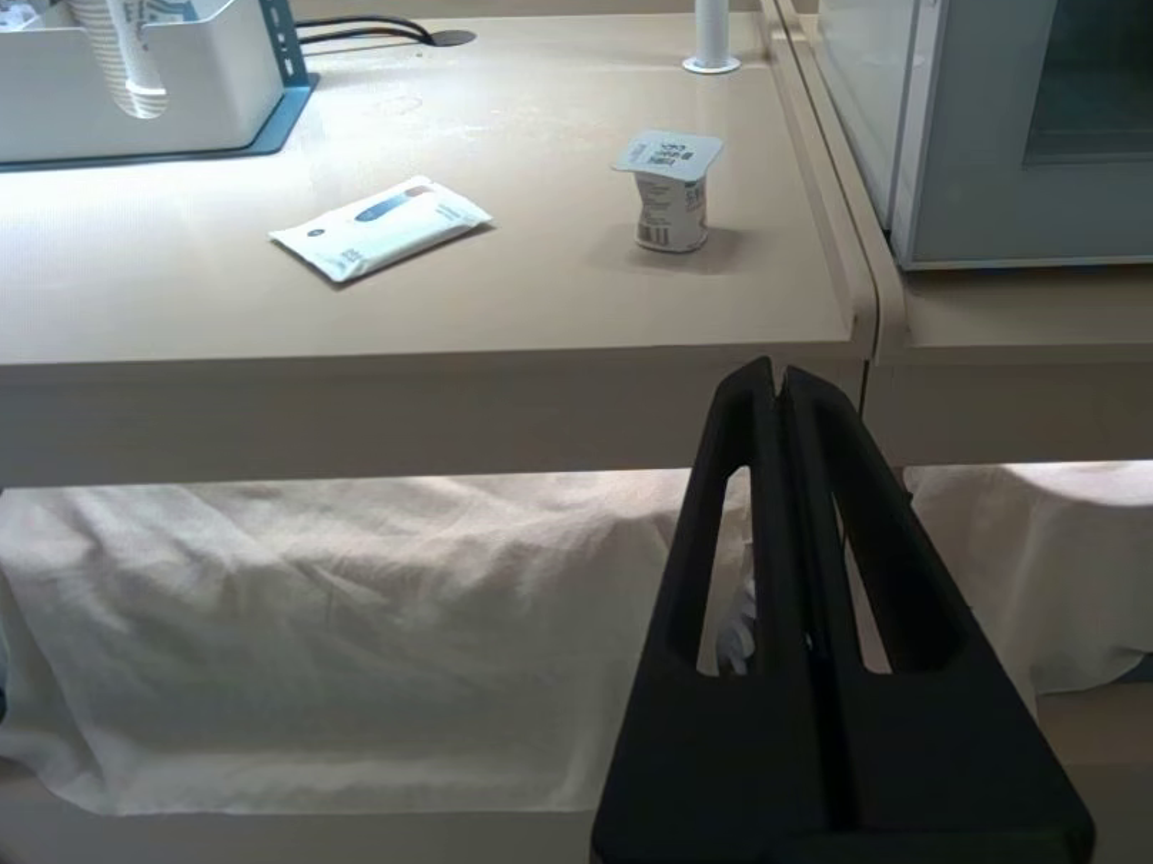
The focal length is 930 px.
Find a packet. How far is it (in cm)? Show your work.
Position in the image: (401, 221)
Endpoints: (304, 259), (463, 197)
Size in the image = √((463 − 304)² + (259 − 197)²) = 171 px
Physical size ≈ 12.1 cm
Distance = focal length × physical size ÷ size in the image = 930 × 12.1 ÷ 171 = 65.8 cm
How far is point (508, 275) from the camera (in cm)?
60.6
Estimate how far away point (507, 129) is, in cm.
80.3
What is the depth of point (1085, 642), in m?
0.88
